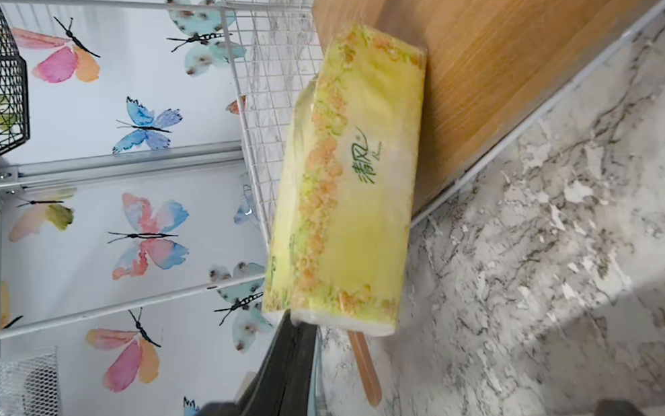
[request] Find the distance between point (375, 46) and the camera.
[reply] approx. 20.3cm
[request] I need the actual distance from point (226, 175) to point (596, 373), not the on-screen one.
[reply] approx. 80.6cm
[request] Of point (514, 369) and point (124, 267), which is a longer way from the camera?
[reply] point (124, 267)
[request] Need depth of point (596, 373) from the camera.
[reply] approx. 16.8cm
[request] Distance, point (207, 75) to point (514, 369)?
[reply] approx. 65.4cm
[request] Compute the depth of point (207, 75) in camera coordinates.
[reply] approx. 74.1cm
[request] From where this photo was taken, how far away is point (615, 254)?
[reply] approx. 15.0cm
